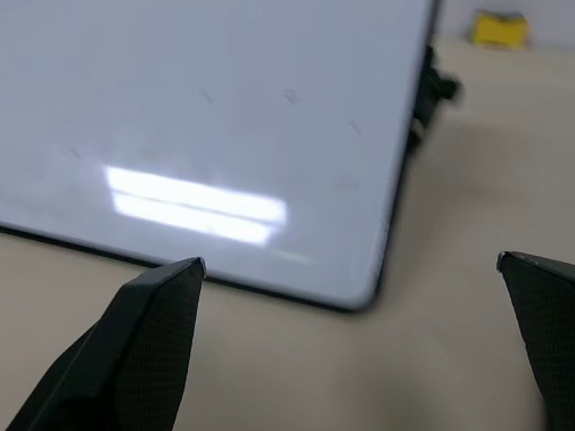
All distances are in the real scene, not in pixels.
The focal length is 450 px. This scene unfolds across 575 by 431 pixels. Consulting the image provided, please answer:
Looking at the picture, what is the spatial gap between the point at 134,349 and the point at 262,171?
0.149 meters

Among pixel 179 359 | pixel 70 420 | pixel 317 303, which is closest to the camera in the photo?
pixel 70 420

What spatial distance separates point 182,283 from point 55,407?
3.6 cm

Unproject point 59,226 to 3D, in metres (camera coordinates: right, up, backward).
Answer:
(-0.110, -0.006, -0.220)

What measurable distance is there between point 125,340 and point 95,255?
0.174m

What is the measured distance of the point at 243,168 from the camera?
21.0 cm

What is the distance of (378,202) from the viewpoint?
19.8cm

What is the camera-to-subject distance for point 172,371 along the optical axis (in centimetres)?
8.0

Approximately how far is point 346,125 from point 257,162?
0.144ft

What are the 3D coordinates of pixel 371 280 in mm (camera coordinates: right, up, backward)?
(36, -27, -188)

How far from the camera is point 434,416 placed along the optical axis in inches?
6.50

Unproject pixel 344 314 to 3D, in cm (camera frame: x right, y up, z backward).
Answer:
(2.6, -4.5, -20.3)

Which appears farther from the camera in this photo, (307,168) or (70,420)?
(307,168)

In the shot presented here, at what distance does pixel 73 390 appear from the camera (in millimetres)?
58

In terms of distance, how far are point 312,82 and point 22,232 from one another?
15.9 cm

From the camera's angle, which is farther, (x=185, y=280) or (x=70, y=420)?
(x=185, y=280)

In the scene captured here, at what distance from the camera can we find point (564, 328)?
0.249 feet

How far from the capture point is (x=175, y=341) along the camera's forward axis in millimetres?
83

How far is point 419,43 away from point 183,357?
0.600 feet

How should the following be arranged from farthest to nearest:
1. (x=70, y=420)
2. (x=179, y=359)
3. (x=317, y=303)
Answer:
1. (x=317, y=303)
2. (x=179, y=359)
3. (x=70, y=420)

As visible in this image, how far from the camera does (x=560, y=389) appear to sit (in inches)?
3.07

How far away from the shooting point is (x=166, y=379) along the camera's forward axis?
0.253ft

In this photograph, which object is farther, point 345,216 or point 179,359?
point 345,216
